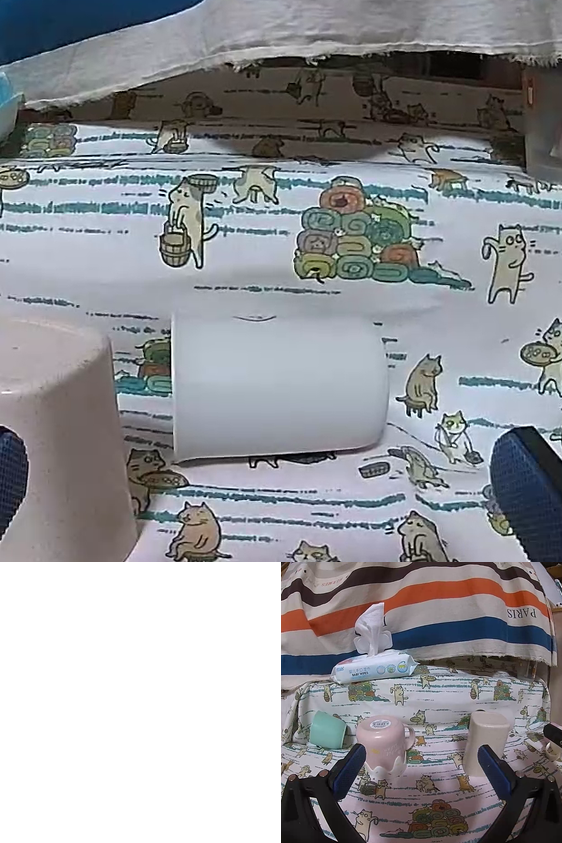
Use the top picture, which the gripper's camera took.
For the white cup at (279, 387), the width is 2.8 inches.
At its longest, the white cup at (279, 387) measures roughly 4.3 inches.
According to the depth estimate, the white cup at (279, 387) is 10.6 inches from the camera.
